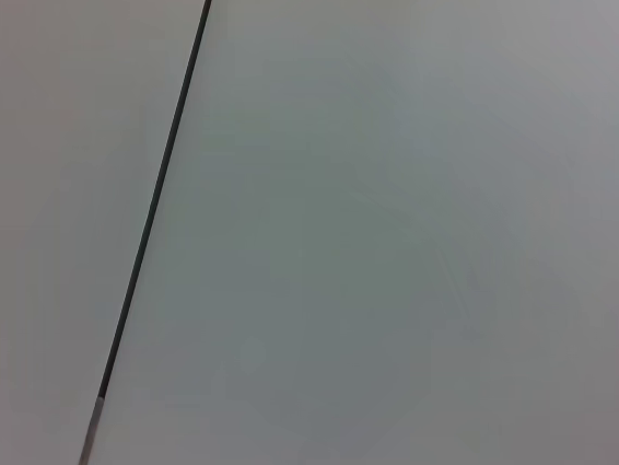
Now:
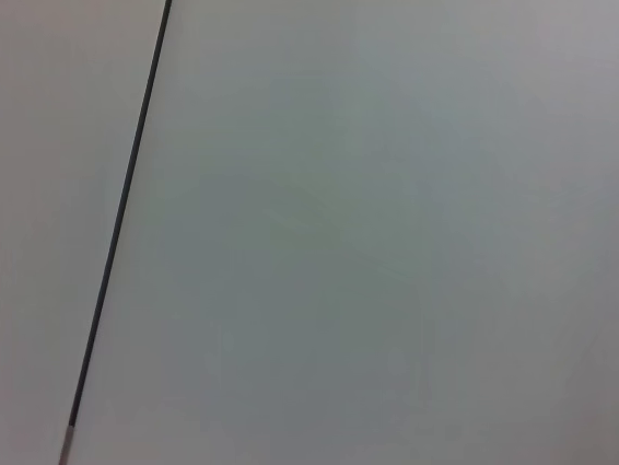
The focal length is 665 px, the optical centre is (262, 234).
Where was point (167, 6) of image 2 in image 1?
out of view
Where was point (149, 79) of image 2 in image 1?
[196, 37]
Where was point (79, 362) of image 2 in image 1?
[110, 334]
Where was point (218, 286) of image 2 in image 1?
[260, 261]
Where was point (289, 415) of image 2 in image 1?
[330, 403]
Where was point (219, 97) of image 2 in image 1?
[270, 60]
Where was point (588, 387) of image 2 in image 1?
out of view
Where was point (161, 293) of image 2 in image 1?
[199, 266]
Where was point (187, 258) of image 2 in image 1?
[229, 230]
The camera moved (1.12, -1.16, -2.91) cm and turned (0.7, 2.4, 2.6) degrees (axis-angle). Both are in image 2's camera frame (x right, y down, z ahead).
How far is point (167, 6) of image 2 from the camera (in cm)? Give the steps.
Match in image 1: out of view, so can't triangulate
Estimated depth ≈ 43.7 cm
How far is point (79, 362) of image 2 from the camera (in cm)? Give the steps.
Match in image 1: (110, 334)
Lens distortion: small
With the camera's turn undone = (110, 334) rotated by (-0.7, -2.4, -2.6) degrees = (85, 351)
Parallax in y = 351 − 362 = -11 px
Pixels from centre = 351 − 234 = 117 px
Depth = (focal length × move down − pixels from centre × move ahead) / parallax = (665 × (-1.16) − 117 × (-2.91)) / (-11) = (-771.4 − (-340.47)) / (-11) = -430.93 / (-11) = 39.2 cm
